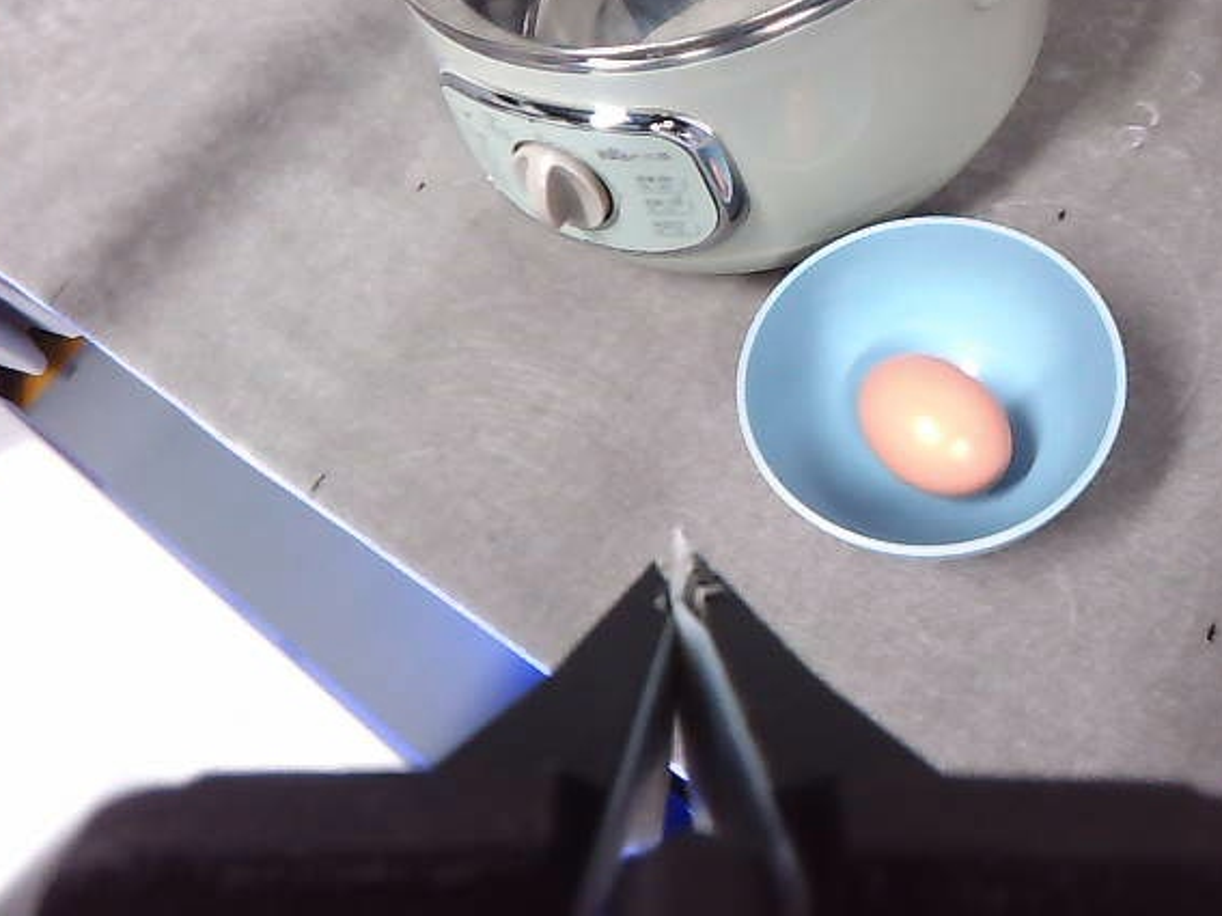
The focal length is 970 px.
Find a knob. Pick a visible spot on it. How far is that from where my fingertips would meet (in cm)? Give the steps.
Where the fingertips would meet: at (680, 583), depth ≈ 13.4 cm
Knob: at (565, 195), depth ≈ 34.7 cm
Forward = object depth - fingertip depth = 34.7 - 13.4 = 21.3 cm
Right of the fingertips ≈ -4.1 cm
Down from the fingertips ≈ -9.8 cm
Distance = √(forward² + right² + down²) = √(21.3² + (-4.1)² + (-9.8)²) = 23.8 cm
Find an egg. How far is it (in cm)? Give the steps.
Pixel: (934, 425)
Edges: (864, 379), (1002, 471)
Size in pixels = √((1002 - 864)² + (471 - 379)²) = 166 px
True size ≈ 5.6 cm
Depth = focal length × true size / size in pixels = 970 × 5.6 / 166 = 32.7 cm
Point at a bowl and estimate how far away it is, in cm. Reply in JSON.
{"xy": [973, 292], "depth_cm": 35.0}
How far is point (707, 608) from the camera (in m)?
0.11
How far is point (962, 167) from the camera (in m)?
0.38
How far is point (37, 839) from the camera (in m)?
0.39
